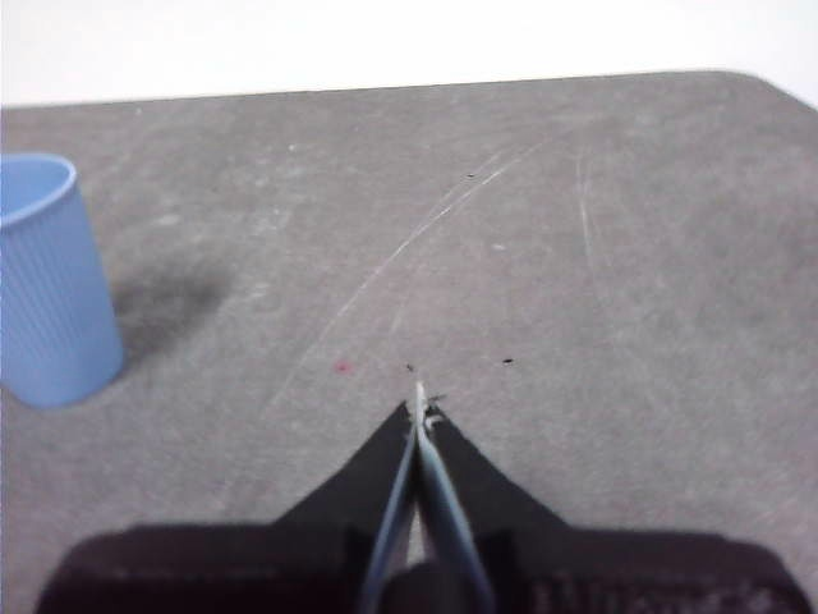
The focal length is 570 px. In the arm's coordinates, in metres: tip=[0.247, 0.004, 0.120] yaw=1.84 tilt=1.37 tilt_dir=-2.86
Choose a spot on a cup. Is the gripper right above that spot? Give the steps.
Cup: pixel (49, 282)
Where the gripper would land: below the picture
Offset right in the picture ≈ -0.167 m
Offset up in the picture ≈ 0.124 m
Picture right, in the arm's axes = (cos(yaw), sin(yaw)) = (cos(1.84), sin(1.84)) = (-0.266, 0.964)
Picture up, in the arm's axes = (-sin(yaw), cos(yaw)) = (-0.964, -0.266)
Move = offset right × picture right + offset up × picture up = -0.167 × (-0.266, 0.964) + 0.124 × (-0.964, -0.266) = (-0.075, -0.194) m
New position = tip + move = (0.247, 0.004) + (-0.075, -0.194) = (0.172, -0.190) m
Distance to move = √((-0.075)² + (-0.194)²) = 0.208 m
Lined up (within 0.02 m)? 0.208 ≥ 0.02, so no
